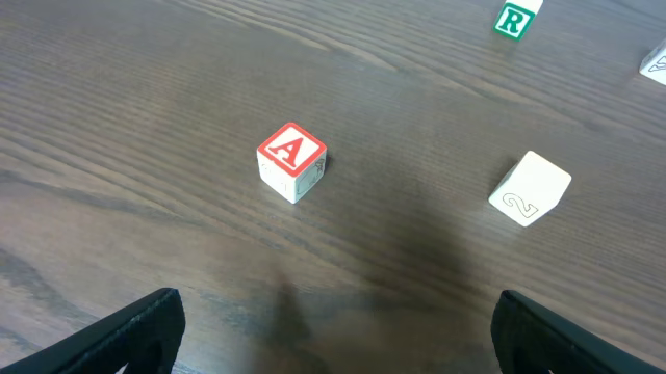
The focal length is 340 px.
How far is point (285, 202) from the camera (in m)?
0.212
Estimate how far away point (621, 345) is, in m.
0.188
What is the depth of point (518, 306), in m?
0.083
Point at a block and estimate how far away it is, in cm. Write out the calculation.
Pixel: (528, 192)
Edges: (510, 218), (550, 163)
Span in pixels = sqrt((550 - 510)^2 + (218 - 163)^2) = 68 px
True span: about 4.1 cm
Depth = focal length * true span / span in pixels = 340 * 4.1 / 68 = 20.5 cm
